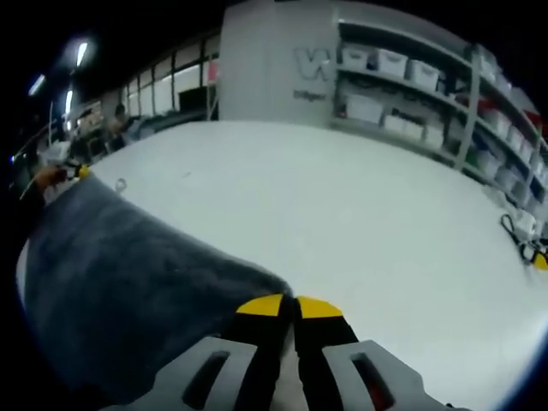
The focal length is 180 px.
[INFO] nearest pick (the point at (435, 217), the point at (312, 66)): the point at (435, 217)
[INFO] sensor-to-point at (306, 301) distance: 10 centimeters
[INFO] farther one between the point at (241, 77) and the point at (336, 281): the point at (241, 77)
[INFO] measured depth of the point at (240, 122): 74 centimeters
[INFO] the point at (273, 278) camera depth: 13 centimeters
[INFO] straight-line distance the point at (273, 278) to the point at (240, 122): 79 centimeters
